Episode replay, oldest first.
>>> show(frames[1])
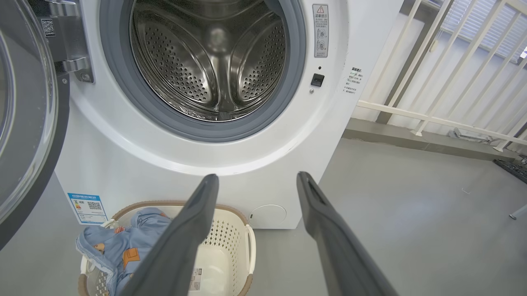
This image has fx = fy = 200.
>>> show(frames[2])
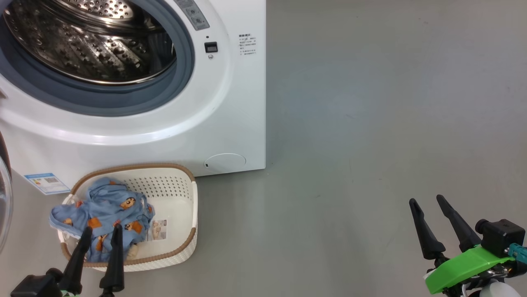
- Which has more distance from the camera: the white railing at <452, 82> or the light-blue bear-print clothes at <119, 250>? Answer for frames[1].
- the white railing
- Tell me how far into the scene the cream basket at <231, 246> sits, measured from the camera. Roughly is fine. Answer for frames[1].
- 0.50m
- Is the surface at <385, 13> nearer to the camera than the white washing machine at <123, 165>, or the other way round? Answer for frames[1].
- the surface at <385, 13>
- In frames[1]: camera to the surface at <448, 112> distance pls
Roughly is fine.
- 1.27m
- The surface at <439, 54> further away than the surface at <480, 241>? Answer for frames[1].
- yes
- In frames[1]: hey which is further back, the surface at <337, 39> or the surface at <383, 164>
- the surface at <383, 164>
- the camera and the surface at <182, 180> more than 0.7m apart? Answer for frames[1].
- no
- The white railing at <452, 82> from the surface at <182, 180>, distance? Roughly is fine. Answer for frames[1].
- 1.54m
